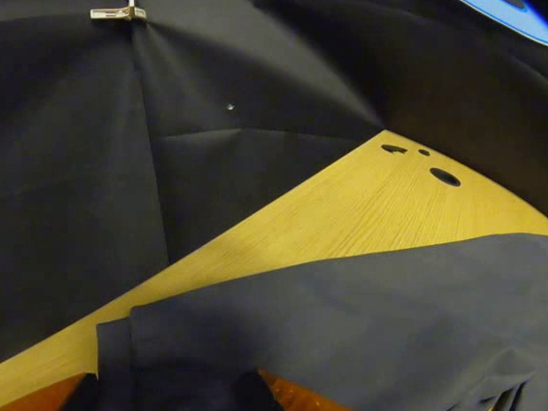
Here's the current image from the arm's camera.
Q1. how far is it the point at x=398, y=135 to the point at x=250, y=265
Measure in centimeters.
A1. 51.0 cm.

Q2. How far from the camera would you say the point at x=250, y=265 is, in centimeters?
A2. 22.1 cm.

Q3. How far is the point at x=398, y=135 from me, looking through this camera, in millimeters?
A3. 588 mm.

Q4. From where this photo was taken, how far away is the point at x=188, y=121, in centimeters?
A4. 51.9 cm.

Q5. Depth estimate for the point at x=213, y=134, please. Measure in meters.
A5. 0.547 m.

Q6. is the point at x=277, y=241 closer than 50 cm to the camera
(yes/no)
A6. Yes.

